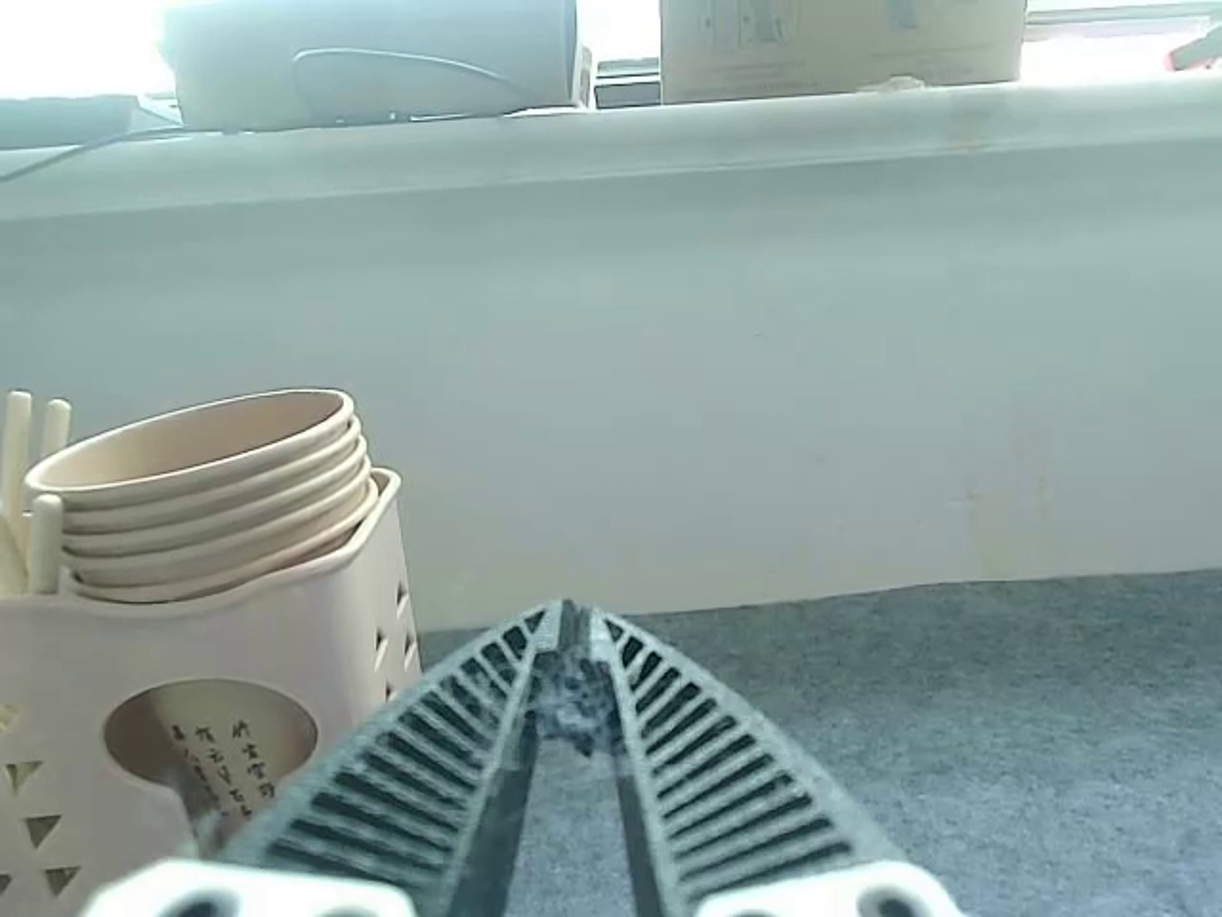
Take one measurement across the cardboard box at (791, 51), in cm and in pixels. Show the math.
Physical size ≈ 18.1 cm
Edges: (663, 51), (1020, 51)
Apparent size = 1020 - 663 = 357 px
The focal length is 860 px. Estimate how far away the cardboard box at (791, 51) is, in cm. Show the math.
Depth = focal length · physical size / apparent size = 860 · 18.1 / 357 = 43.6 cm
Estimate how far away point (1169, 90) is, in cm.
40.1
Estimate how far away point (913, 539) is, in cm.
49.2
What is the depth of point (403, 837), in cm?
8.4
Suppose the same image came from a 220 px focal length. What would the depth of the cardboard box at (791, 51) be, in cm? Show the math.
Depth = focal length · physical size / apparent size = 220 · 18.1 / 357 = 11.2 cm
